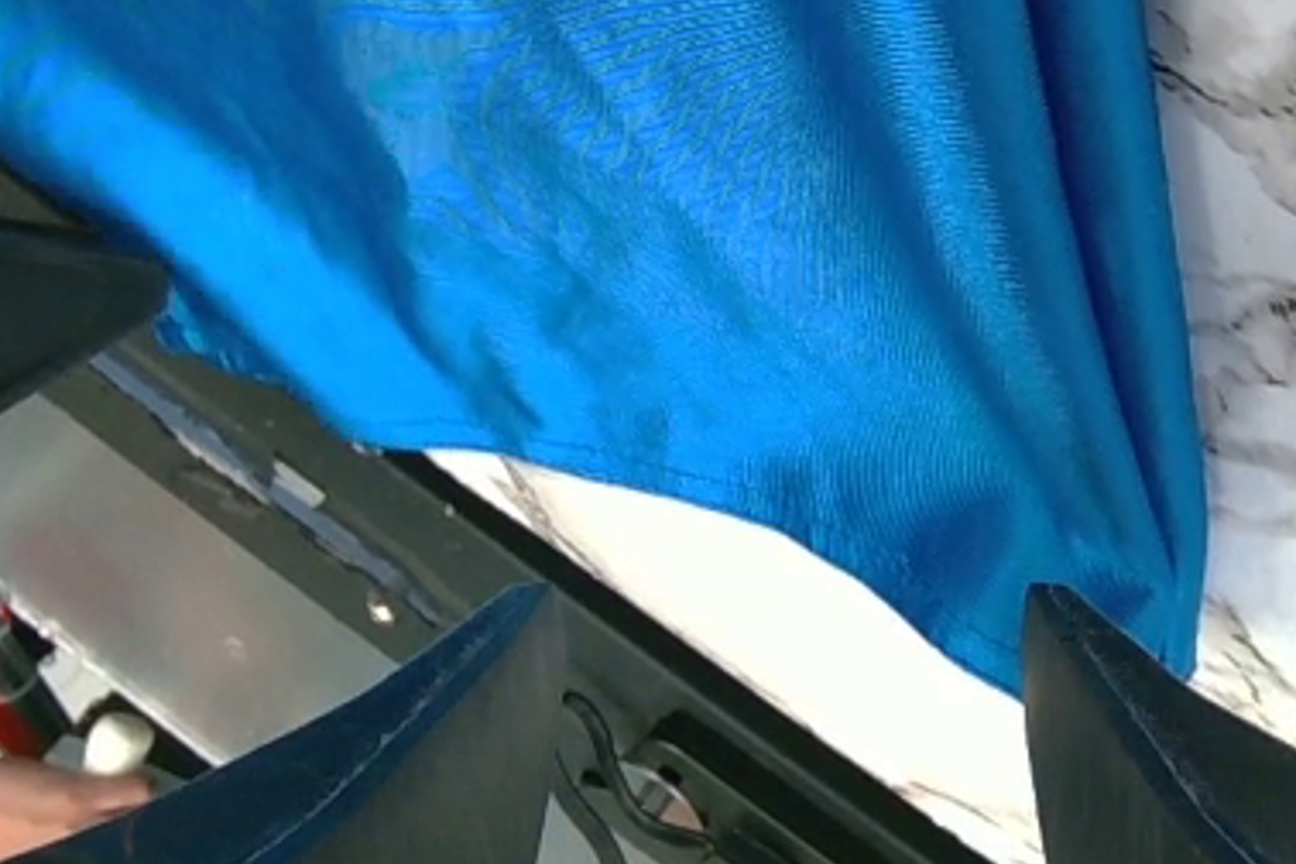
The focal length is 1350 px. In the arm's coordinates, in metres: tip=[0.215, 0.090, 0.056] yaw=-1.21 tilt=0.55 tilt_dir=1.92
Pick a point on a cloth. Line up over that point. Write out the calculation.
Cloth: pixel (584, 18)
Going straight down, the gripper lands at: (962, 376)
Error right in the picture: about -0.053 m
Error up in the picture: about 0.034 m
Picture right, in the arm's axes = (cos(yaw), sin(yaw)) = (cos(-1.21), sin(-1.21)) = (0.353, -0.936)
Picture up, in the arm's axes = (-sin(yaw), cos(yaw)) = (0.936, 0.353)
Move = error right * picture right + error up * picture up = -0.053 * (0.353, -0.936) + 0.034 * (0.936, 0.353) = (0.013, 0.062) m
New position = tip + move = (0.215, 0.090) + (0.013, 0.062) = (0.228, 0.152) m
Length of the move = sqrt(0.013^2 + 0.062^2) = 0.063 m
Lined up already (within 0.02 m)? 0.063 >= 0.02, so no
